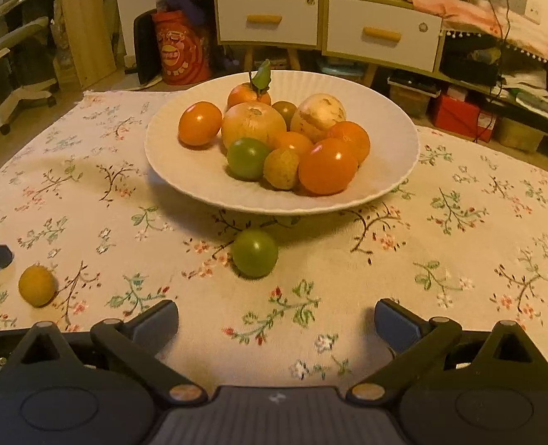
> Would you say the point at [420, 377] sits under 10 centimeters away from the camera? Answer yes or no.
yes
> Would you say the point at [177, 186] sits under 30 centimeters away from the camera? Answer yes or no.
yes
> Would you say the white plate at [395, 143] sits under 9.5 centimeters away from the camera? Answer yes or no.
no
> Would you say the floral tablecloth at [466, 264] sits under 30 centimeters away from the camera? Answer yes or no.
yes
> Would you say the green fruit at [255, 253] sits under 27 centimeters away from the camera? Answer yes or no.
yes
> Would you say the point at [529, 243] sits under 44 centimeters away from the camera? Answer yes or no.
yes
